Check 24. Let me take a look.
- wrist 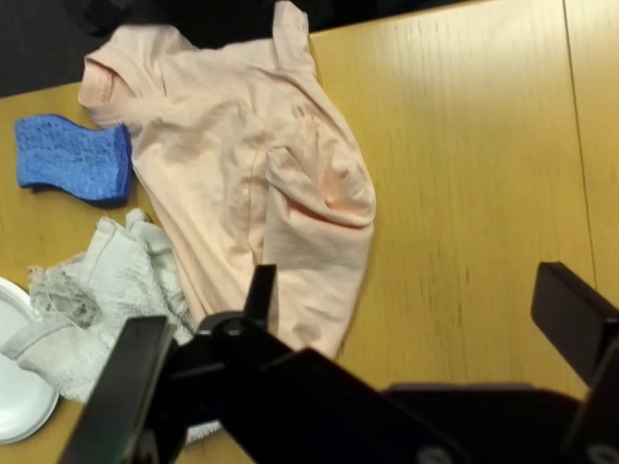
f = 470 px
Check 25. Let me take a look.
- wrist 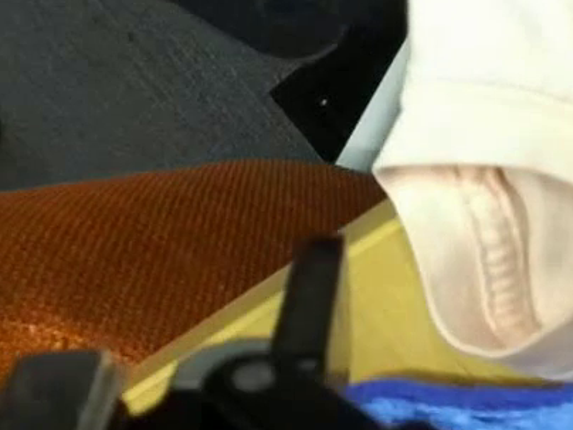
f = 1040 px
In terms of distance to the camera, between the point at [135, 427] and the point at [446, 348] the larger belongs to the point at [446, 348].
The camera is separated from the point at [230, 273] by 0.53 m.
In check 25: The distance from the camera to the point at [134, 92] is 1.32 m.
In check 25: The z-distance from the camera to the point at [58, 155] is 1.43 m.
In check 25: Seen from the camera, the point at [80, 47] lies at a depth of 1.33 m.
